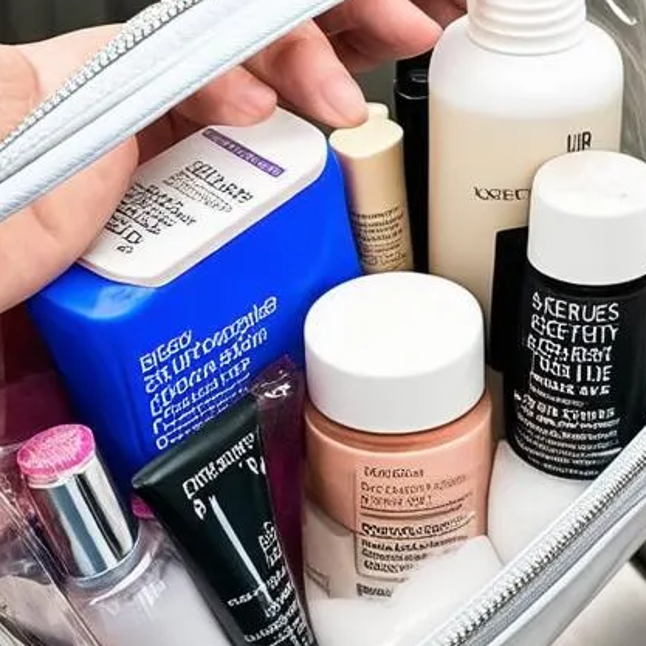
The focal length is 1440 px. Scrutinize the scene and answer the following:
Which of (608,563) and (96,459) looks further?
(608,563)

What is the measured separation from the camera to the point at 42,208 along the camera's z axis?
340 mm

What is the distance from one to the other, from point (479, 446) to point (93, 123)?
140mm

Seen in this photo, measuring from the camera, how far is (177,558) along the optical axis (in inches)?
14.3

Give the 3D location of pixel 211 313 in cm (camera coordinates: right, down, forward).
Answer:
(-3, 0, 35)

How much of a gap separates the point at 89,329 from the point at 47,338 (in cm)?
2

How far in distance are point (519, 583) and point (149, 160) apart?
0.14m

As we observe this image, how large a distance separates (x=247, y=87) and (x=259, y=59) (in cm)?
2

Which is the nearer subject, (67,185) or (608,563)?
(67,185)

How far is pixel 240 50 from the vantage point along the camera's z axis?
31 cm

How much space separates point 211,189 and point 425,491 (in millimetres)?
96

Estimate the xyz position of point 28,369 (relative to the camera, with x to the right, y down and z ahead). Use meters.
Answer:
(-0.08, 0.01, 0.37)

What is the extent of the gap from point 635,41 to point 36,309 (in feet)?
0.63

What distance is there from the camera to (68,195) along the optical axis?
13.4 inches

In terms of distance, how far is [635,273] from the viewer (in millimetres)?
367

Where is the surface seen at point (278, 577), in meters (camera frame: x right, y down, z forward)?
(-0.01, 0.07, 0.38)

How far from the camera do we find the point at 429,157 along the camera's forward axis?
0.39 metres

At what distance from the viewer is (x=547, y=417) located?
39cm

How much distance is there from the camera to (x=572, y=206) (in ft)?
1.16

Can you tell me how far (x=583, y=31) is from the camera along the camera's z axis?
1.23 ft
